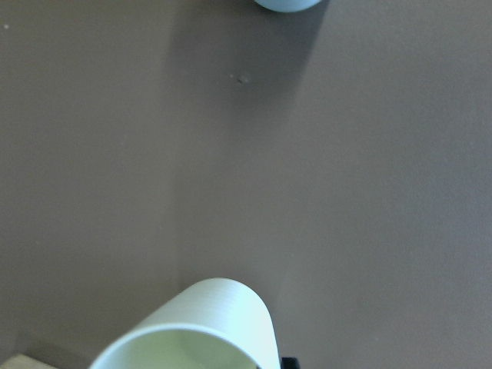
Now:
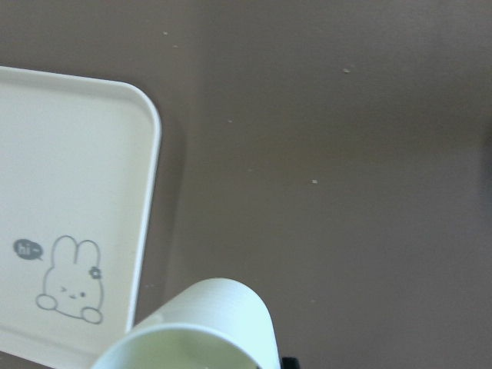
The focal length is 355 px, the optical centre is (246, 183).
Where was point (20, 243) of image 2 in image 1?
out of view
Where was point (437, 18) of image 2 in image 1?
out of view
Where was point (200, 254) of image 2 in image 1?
out of view
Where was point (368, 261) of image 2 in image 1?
[54, 127]
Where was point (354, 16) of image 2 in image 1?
out of view
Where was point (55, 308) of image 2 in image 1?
out of view
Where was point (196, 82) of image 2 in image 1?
out of view
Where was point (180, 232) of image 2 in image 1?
out of view
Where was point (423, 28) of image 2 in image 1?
out of view
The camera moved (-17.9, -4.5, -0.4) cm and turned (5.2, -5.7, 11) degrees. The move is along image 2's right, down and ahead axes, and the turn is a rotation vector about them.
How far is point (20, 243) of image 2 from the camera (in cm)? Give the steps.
Match in image 1: out of view, so can't triangulate
Estimated depth ≈ 28.9 cm
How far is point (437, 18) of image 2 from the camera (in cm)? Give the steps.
Match in image 1: out of view, so can't triangulate
Estimated depth ≈ 22.7 cm
